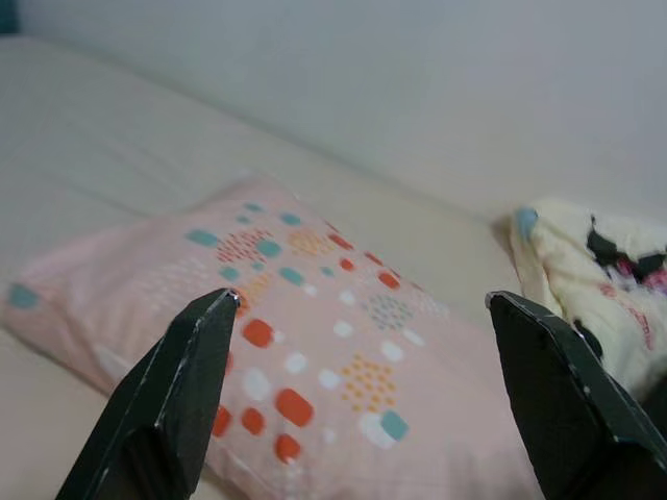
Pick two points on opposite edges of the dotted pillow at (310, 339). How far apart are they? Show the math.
True size ~ 30.6 cm
Edge pixels: (220, 477), (368, 252)
Size in the image = sqrt((368 - 220)**2 + (477 - 252)**2) = 269 px
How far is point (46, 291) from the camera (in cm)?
43.1
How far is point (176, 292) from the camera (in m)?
0.426
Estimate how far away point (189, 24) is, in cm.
86.6
